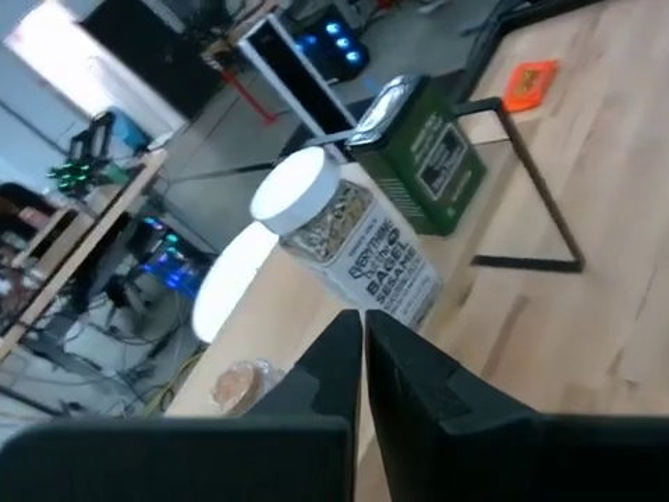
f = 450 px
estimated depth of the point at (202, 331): 104.3 centimeters
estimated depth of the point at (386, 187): 26.4 centimeters
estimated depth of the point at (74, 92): 454.9 centimeters
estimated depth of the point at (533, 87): 55.2 centimeters
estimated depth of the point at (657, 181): 38.1 centimeters
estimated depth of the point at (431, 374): 7.2 centimeters
